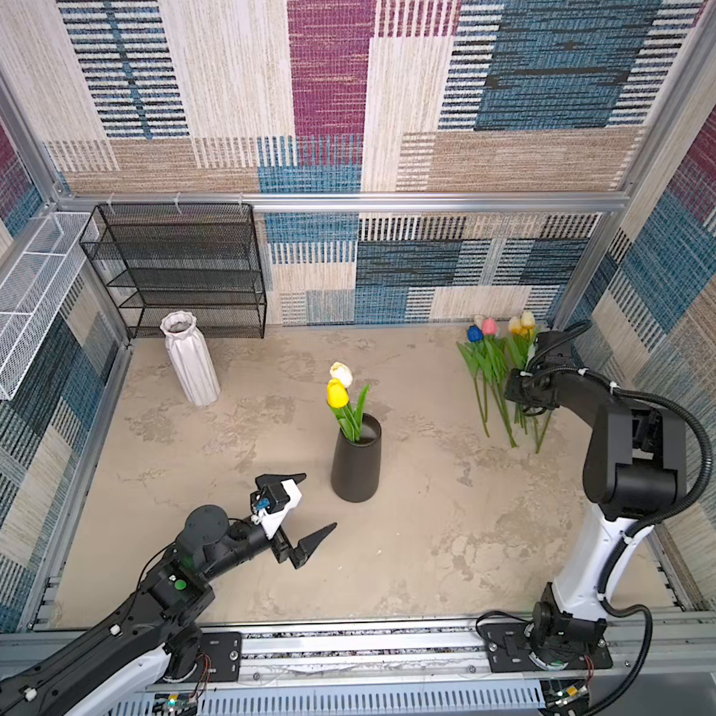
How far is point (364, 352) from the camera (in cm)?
119.8
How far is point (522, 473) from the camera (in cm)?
96.7
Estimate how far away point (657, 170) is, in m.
0.913
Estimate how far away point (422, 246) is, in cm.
110.3
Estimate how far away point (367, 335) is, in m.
1.229
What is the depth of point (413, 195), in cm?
98.7
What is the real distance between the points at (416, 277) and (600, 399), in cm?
63.5
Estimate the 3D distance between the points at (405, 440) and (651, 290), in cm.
59.2
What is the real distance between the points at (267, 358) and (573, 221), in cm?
80.1
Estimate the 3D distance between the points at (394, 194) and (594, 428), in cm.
63.8
